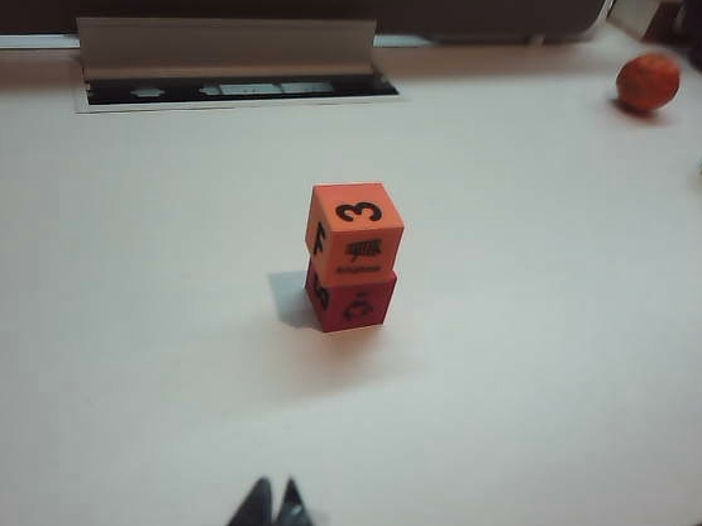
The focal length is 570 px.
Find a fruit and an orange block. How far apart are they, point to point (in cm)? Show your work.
Fruit: pixel (649, 77), depth ≈ 76.3 cm
Orange block: pixel (354, 229), depth ≈ 36.5 cm
Gap across the image ≈ 46.5 cm
Depth gap = 76.3 - 36.5 = 39.8 cm
Total distance = √(gap across the image² + depth gap²) = √(46.5² + 39.8²) = 61.2 cm
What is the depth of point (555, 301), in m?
0.495
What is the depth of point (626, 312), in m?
0.497
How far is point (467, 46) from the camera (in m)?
0.898
